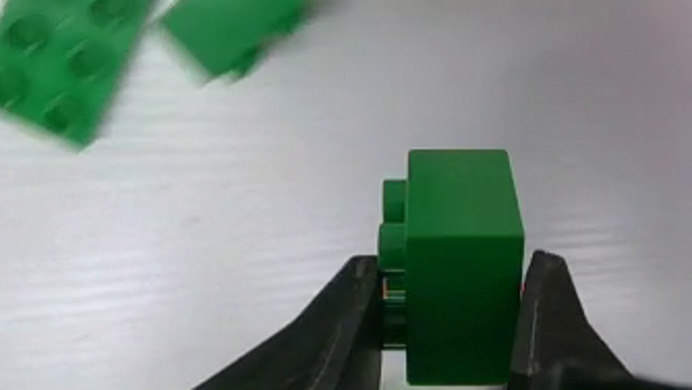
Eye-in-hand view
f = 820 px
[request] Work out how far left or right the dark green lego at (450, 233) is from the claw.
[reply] Right: 7 millimeters.
